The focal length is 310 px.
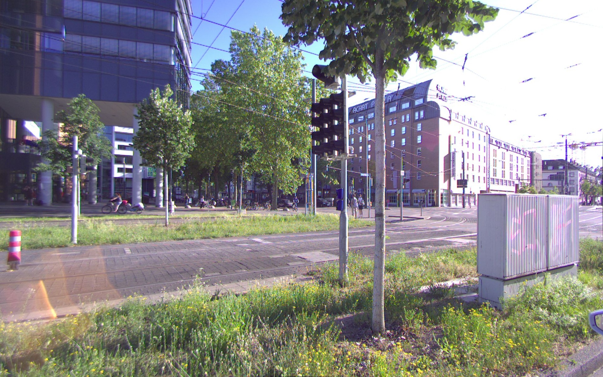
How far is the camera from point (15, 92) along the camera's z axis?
27227 mm

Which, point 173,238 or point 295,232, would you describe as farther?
point 295,232

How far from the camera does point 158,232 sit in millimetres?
12254

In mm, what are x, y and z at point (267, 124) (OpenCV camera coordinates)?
(-3862, -6632, 32442)

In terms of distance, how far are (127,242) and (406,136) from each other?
73.3m

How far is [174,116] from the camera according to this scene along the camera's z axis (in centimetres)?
1403

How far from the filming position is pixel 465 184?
78.8 m

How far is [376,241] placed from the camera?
11.2 m

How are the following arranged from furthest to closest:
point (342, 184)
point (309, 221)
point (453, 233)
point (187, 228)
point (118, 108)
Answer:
point (118, 108)
point (309, 221)
point (453, 233)
point (187, 228)
point (342, 184)

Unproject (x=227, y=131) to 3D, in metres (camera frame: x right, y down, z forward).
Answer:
(-8.07, -6.06, 32.68)

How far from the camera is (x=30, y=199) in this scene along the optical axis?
26.8 metres

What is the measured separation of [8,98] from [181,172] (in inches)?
1487

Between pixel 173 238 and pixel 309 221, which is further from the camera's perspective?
pixel 309 221

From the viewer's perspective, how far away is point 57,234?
10.5 metres

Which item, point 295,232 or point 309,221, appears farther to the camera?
point 309,221

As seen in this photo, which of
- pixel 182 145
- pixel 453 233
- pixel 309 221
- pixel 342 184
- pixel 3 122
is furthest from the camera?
pixel 3 122

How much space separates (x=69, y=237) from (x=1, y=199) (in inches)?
1072

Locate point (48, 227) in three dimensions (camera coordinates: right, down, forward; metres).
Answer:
(-9.61, 1.35, 11.66)

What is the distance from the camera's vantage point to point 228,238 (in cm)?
1139

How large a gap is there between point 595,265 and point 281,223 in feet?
41.5

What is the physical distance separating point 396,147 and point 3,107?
71034 mm

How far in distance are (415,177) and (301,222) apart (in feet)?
202

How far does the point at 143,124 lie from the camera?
1437cm
